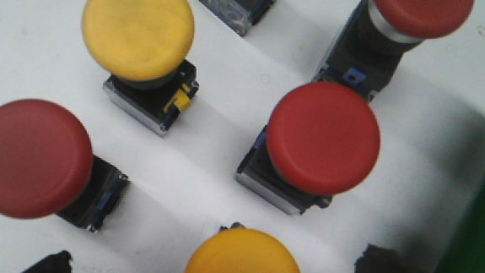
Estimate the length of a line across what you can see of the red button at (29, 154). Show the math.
Physical size ≈ 3.8 cm
Opposite edges: (29, 100), (29, 217)
Apparent size = 217 - 100 = 117 px
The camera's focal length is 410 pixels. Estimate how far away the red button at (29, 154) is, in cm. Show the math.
Depth = focal length × physical size / apparent size = 410 × 3.8 / 117 = 13.3 cm
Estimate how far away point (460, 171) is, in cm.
21.8
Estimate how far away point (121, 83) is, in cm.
17.7
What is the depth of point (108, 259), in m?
0.200
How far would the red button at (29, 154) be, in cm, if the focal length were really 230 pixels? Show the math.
Depth = focal length × physical size / apparent size = 230 × 3.8 / 117 = 7.5 cm
